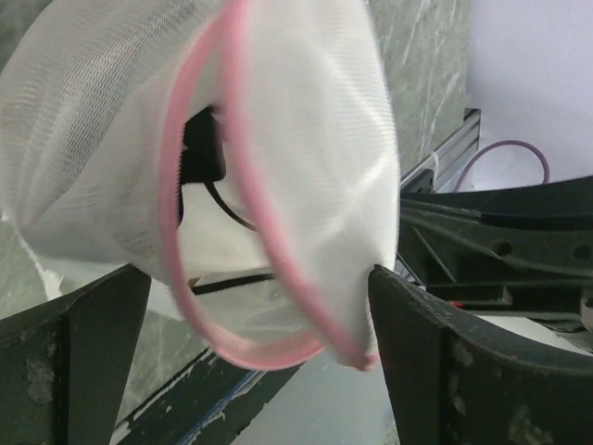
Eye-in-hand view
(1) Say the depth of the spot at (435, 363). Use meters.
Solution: 0.090 metres.
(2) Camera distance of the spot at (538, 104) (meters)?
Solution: 0.615 metres.
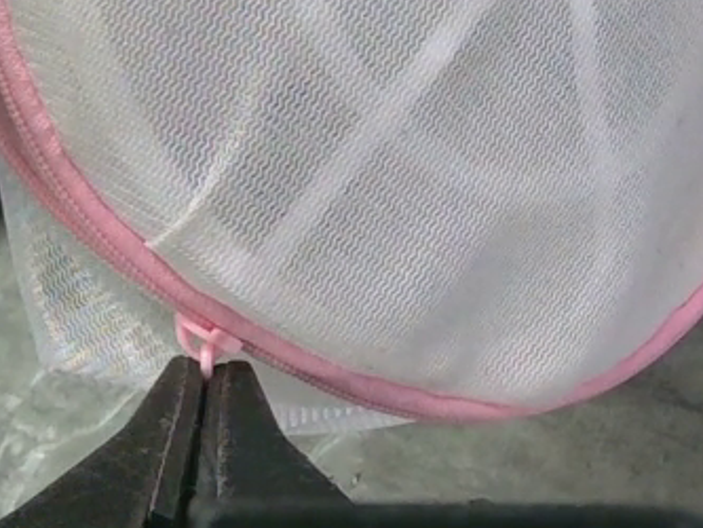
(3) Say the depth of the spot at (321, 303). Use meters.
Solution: 0.134 metres.
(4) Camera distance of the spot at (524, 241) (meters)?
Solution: 0.144 metres.
